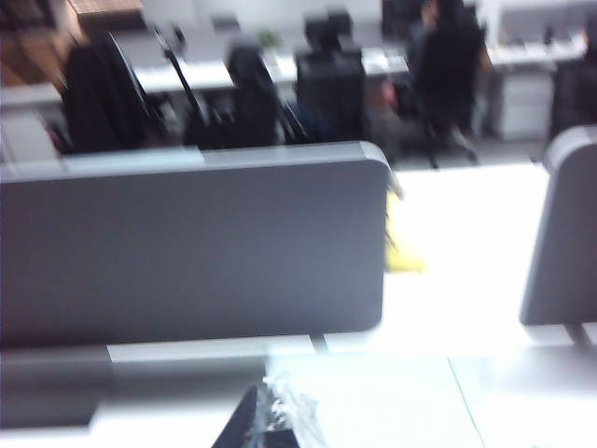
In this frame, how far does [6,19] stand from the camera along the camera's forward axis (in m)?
4.450

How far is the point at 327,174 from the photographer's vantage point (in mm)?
536

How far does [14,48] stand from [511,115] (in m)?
4.557

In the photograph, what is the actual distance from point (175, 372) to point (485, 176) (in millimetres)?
1018

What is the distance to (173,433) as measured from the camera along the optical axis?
1.898ft

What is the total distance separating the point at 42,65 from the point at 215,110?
72.10 inches

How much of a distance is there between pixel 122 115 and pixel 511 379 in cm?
300.5

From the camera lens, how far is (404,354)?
669 mm

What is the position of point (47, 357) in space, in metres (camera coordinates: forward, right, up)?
(0.662, -0.399, -0.209)

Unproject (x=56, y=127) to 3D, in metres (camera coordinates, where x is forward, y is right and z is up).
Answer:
(3.067, -1.780, 0.685)

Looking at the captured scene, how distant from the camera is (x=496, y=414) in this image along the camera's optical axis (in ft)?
1.857

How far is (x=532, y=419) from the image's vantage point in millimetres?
555

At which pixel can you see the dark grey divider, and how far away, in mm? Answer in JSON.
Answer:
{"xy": [187, 243], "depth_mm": 592}

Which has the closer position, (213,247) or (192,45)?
(213,247)

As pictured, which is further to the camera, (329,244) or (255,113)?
(255,113)

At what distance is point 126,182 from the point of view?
548 mm

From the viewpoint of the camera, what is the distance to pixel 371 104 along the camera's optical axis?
357.1 cm

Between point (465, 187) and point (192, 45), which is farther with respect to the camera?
point (192, 45)
